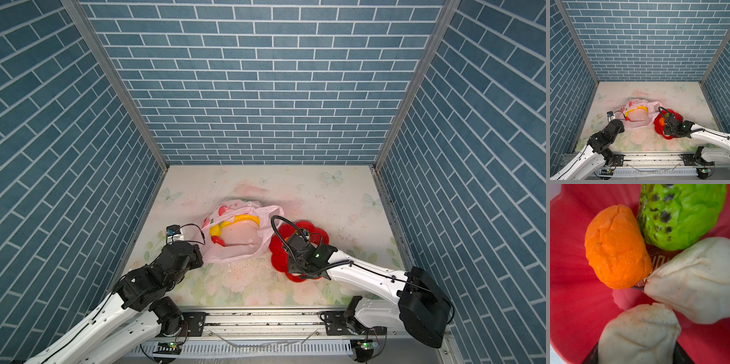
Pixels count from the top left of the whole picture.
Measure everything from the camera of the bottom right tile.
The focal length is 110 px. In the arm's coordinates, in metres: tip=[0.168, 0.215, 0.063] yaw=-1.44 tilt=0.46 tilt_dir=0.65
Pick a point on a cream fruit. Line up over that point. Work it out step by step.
Cream fruit: pixel (712, 279)
Going straight down, the gripper lands at: (643, 320)
Offset right in the picture ≈ 0.057 m
Offset up in the picture ≈ 0.054 m
Picture right, in the arm's axes = (cos(yaw), sin(yaw)) = (cos(-1.44), sin(-1.44)) = (0.130, -0.991)
Picture up, in the arm's axes = (-sin(yaw), cos(yaw)) = (0.991, 0.130)
Move = offset right · picture right + offset up · picture up = 0.057 · (0.130, -0.991) + 0.054 · (0.991, 0.130) = (0.061, -0.049) m
Target = tip + move = (0.168, 0.215) + (0.061, -0.049) = (0.229, 0.166) m
Length of the move = √(0.061² + (-0.049)²) = 0.078 m
Lined up before the move (within 0.02 m)? 0.078 ≥ 0.02, so no
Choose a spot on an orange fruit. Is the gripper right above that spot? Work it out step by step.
Orange fruit: pixel (617, 249)
Going straight down, the gripper lands at: (643, 320)
Offset right in the picture ≈ -0.009 m
Offset up in the picture ≈ 0.074 m
Picture right, in the arm's axes = (cos(yaw), sin(yaw)) = (cos(-1.44), sin(-1.44)) = (0.130, -0.991)
Picture up, in the arm's axes = (-sin(yaw), cos(yaw)) = (0.991, 0.130)
Move = offset right · picture right + offset up · picture up = -0.009 · (0.130, -0.991) + 0.074 · (0.991, 0.130) = (0.072, 0.019) m
Target = tip + move = (0.168, 0.215) + (0.072, 0.019) = (0.240, 0.234) m
Length of the move = √(0.072² + 0.019²) = 0.074 m
Lined up (within 0.02 m)? 0.074 ≥ 0.02, so no
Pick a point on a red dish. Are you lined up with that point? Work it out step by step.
Red dish: pixel (568, 269)
Going straight down, the gripper lands at: (643, 320)
Offset right in the picture ≈ -0.079 m
Offset up in the picture ≈ 0.063 m
Picture right, in the arm's axes = (cos(yaw), sin(yaw)) = (cos(-1.44), sin(-1.44)) = (0.130, -0.991)
Picture up, in the arm's axes = (-sin(yaw), cos(yaw)) = (0.991, 0.130)
Move = offset right · picture right + offset up · picture up = -0.079 · (0.130, -0.991) + 0.063 · (0.991, 0.130) = (0.052, 0.086) m
Target = tip + move = (0.168, 0.215) + (0.052, 0.086) = (0.220, 0.301) m
Length of the move = √(0.052² + 0.086²) = 0.100 m
Lined up (within 0.02 m)? 0.100 ≥ 0.02, so no
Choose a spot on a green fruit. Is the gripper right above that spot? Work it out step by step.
Green fruit: pixel (682, 215)
Going straight down, the gripper lands at: (643, 320)
Offset right in the picture ≈ 0.034 m
Offset up in the picture ≈ 0.092 m
Picture right, in the arm's axes = (cos(yaw), sin(yaw)) = (cos(-1.44), sin(-1.44)) = (0.130, -0.991)
Picture up, in the arm's axes = (-sin(yaw), cos(yaw)) = (0.991, 0.130)
Move = offset right · picture right + offset up · picture up = 0.034 · (0.130, -0.991) + 0.092 · (0.991, 0.130) = (0.096, -0.022) m
Target = tip + move = (0.168, 0.215) + (0.096, -0.022) = (0.264, 0.193) m
Length of the move = √(0.096² + (-0.022)²) = 0.098 m
Lined up (within 0.02 m)? 0.098 ≥ 0.02, so no
